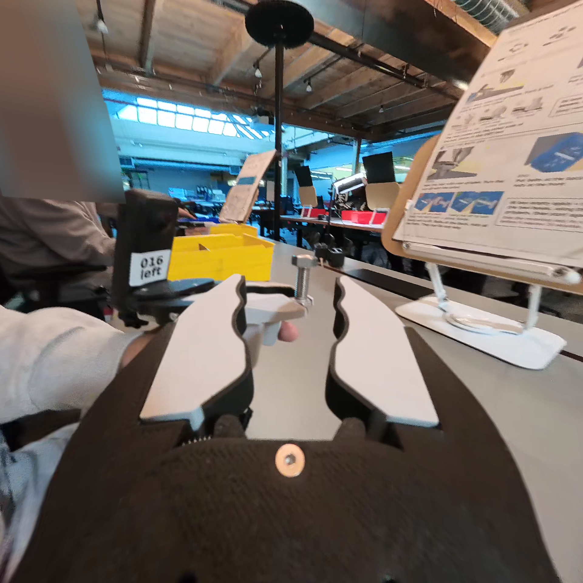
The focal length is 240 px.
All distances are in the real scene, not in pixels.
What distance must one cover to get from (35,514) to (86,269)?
0.870m

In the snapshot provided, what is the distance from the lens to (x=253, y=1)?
3017mm

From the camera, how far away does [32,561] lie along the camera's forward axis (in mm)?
41

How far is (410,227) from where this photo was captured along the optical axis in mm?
437

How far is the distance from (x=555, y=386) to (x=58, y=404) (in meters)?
0.531

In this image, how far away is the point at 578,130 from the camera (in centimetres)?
30.6

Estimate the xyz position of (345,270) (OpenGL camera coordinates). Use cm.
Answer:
(17.4, 6.9, -79.1)

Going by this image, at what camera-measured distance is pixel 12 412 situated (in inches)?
7.28

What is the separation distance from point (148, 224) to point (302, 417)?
0.233 m

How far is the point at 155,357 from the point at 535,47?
672mm

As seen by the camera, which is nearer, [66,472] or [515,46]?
[66,472]

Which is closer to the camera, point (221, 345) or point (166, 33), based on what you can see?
point (221, 345)

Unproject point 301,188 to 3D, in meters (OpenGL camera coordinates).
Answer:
(0.123, 1.249, -2.963)

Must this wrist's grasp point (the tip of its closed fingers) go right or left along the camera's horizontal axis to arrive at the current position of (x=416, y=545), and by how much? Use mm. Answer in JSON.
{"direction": "right", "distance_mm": 21}

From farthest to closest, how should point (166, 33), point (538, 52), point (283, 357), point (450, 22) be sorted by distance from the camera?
point (166, 33) > point (450, 22) > point (538, 52) > point (283, 357)

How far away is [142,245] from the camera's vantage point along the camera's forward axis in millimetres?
206

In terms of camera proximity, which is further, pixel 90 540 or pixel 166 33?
pixel 166 33

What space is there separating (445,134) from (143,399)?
0.577m

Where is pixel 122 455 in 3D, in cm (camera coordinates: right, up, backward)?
(-3.7, -3.6, -5.4)

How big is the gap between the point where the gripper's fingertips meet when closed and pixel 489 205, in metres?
0.373

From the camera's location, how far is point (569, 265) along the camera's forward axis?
0.282 metres

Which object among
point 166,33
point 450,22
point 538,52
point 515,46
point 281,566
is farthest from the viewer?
point 166,33

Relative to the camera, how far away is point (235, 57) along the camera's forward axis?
3962 mm

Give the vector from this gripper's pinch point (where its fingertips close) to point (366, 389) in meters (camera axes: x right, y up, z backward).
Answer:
(0.022, -0.035, 0.076)

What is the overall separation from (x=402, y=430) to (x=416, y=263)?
234.6 cm

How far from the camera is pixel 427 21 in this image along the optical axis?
260.5 centimetres

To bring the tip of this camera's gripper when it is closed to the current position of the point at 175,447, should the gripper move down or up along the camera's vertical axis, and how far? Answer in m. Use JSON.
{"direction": "down", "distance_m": 0.042}
